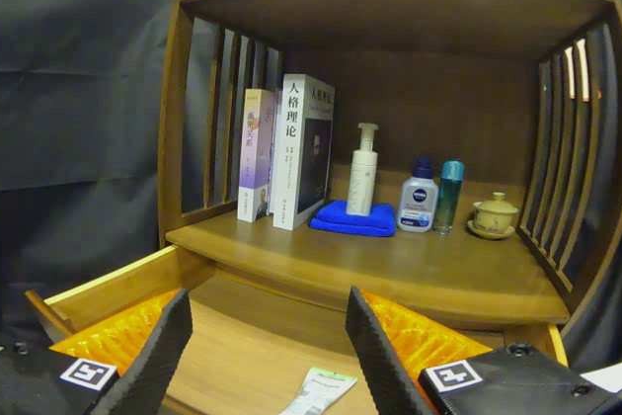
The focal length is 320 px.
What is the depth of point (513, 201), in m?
0.495
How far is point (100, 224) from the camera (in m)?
0.885
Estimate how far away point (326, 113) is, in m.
0.559
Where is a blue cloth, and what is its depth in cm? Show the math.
Location: (334, 221)
Edge pixels: (315, 215), (393, 221)
Size in the image = √((393 - 315)² + (221 - 215)²) = 78 px
Real size ≈ 12.5 cm
Distance from the camera = focal length · real size / size in the image = 320 · 12.5 / 78 = 51.3 cm
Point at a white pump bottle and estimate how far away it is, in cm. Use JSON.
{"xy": [364, 157], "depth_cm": 52.9}
